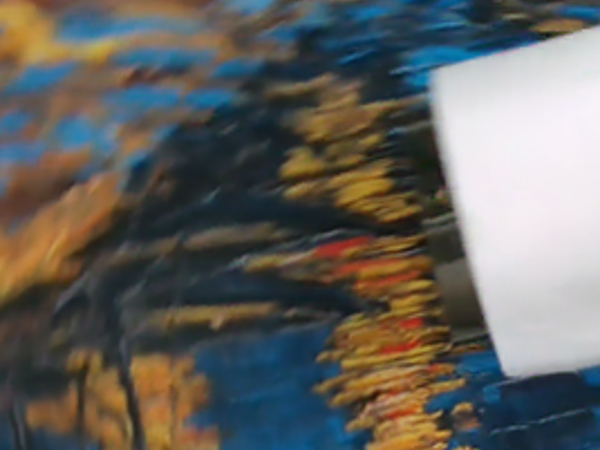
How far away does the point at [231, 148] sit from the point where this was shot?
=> 18.0 inches.
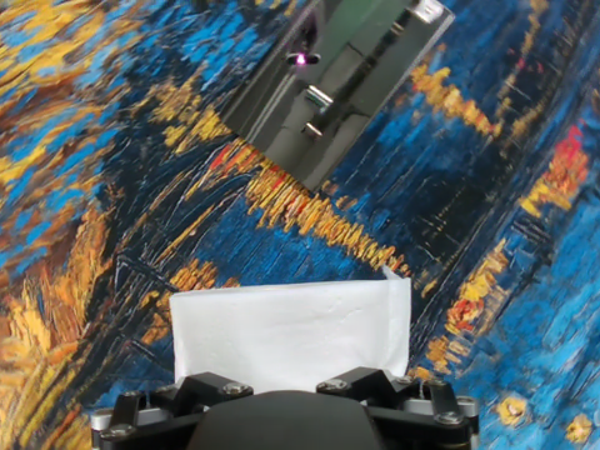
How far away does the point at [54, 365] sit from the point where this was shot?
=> 17.4 inches.
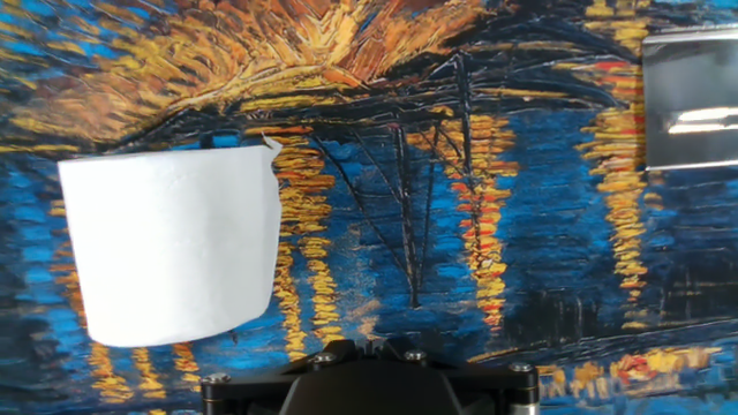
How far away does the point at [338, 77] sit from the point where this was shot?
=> 15.0 inches.
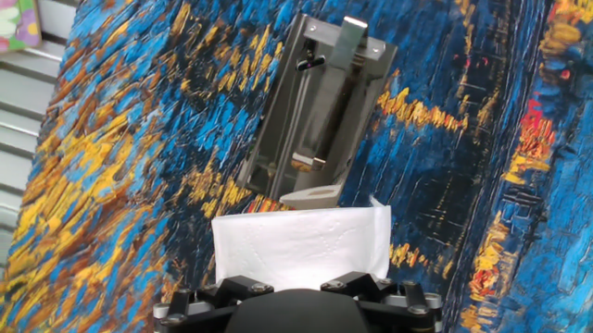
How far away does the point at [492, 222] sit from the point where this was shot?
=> 16.2 inches.
